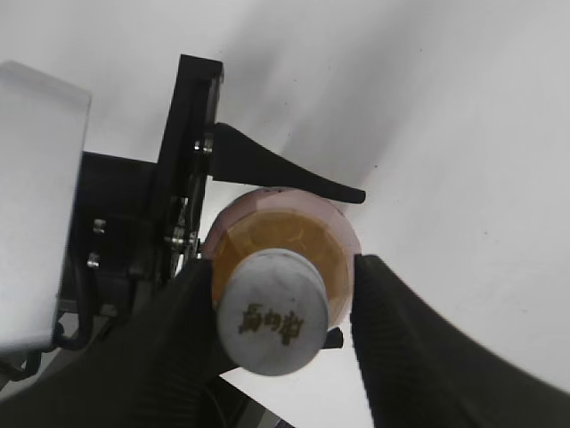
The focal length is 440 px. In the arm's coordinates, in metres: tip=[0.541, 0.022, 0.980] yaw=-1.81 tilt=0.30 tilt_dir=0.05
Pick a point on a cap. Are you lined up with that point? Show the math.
Cap: pixel (270, 324)
Where the gripper would land: (282, 289)
Gap right in the image ≈ -0.002 m
Gap up in the image ≈ -0.007 m
Image right, in the arm's axes = (cos(yaw), sin(yaw)) = (cos(-1.81), sin(-1.81)) = (-0.237, -0.972)
Image up, in the arm's axes = (-sin(yaw), cos(yaw)) = (0.972, -0.237)
Move = gap right × image right + gap up × image up = -0.002 × (-0.237, -0.972) + (-0.007) × (0.972, -0.237) = (-0.006, 0.004) m
Goal = tip + move = (0.541, 0.022) + (-0.006, 0.004) = (0.535, 0.026) m
Distance to move = √((-0.006)² + 0.004²) = 0.007 m
Lined up (within 0.02 m)? 0.007 < 0.02, so yes
